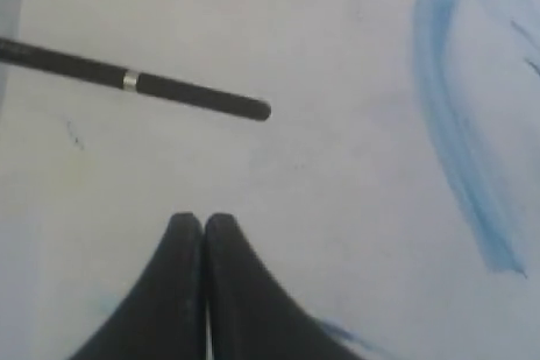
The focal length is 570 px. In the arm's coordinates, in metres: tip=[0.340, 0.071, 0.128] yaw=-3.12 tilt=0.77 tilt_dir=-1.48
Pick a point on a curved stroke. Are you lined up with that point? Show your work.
Curved stroke: at (449, 142)
Where the gripper would land if it went straight down: (207, 310)
Gap right in the picture ≈ 0.109 m
Gap up in the picture ≈ 0.073 m
Picture right, in the arm's axes = (cos(yaw), sin(yaw)) = (cos(-3.12), sin(-3.12)) = (-1.000, -0.022)
Picture up, in the arm's axes = (-sin(yaw), cos(yaw)) = (0.022, -1.000)
Move = gap right × picture right + gap up × picture up = 0.109 × (-1.000, -0.022) + 0.073 × (0.022, -1.000) = (-0.107, -0.075) m
New position = tip + move = (0.340, 0.071) + (-0.107, -0.075) = (0.233, -0.004) m
Distance to move = √((-0.107)² + (-0.075)²) = 0.131 m
Lined up (within 0.02 m)? 0.131 ≥ 0.02, so no
